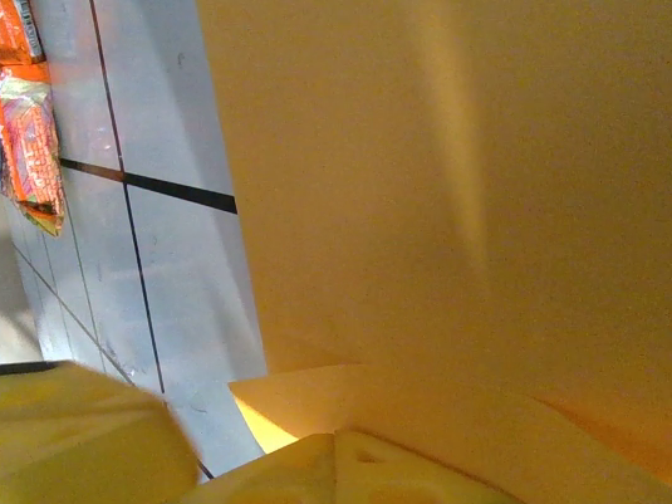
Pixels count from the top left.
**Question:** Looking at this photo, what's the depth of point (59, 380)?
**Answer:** 9.0 centimetres

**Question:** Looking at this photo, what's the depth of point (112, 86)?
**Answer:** 15.2 centimetres

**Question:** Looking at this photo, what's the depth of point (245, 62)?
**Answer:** 9.2 centimetres

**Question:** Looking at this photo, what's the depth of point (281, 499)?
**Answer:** 6.9 centimetres

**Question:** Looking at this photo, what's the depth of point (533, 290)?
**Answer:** 5.8 centimetres

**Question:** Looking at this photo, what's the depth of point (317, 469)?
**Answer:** 7.3 centimetres

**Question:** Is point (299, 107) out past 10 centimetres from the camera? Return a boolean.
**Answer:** false

